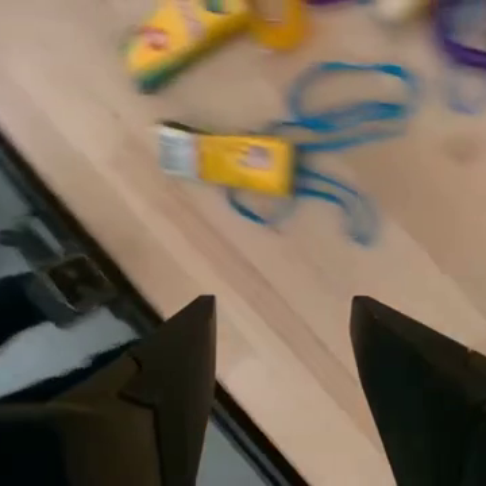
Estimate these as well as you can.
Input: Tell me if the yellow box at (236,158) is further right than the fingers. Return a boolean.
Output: false
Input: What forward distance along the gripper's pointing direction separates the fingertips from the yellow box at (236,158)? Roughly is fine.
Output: 18 cm
